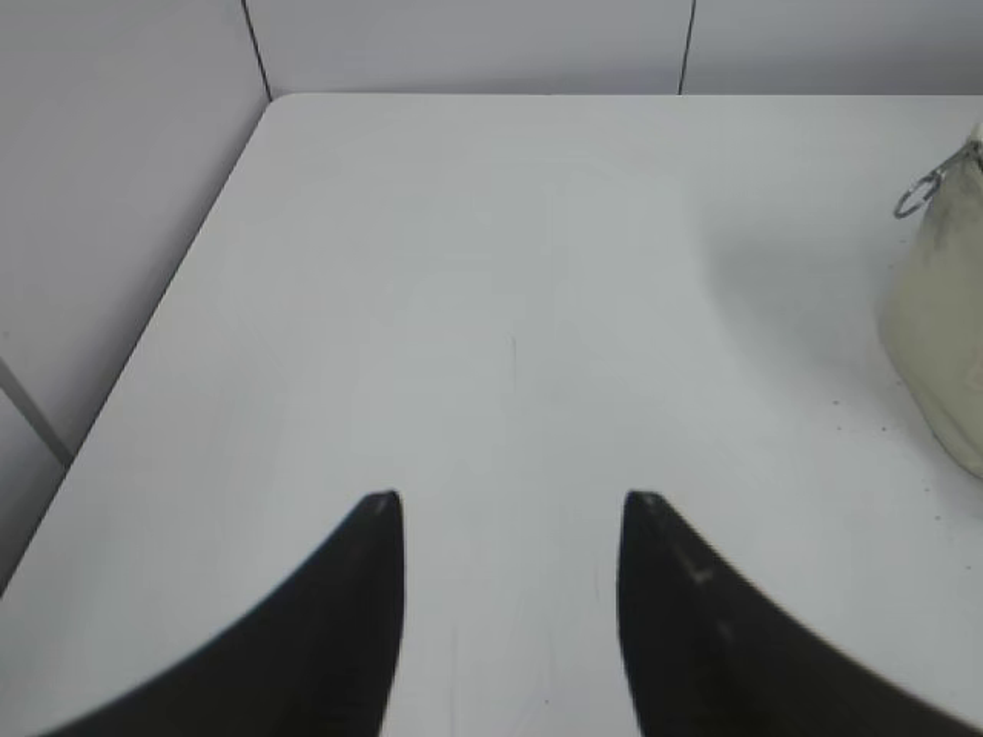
Along where the gripper points, the separation between its tips and the bag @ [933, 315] is 11.5in.
The side offset from the fingertips to the bag works out to 9.2in to the right.
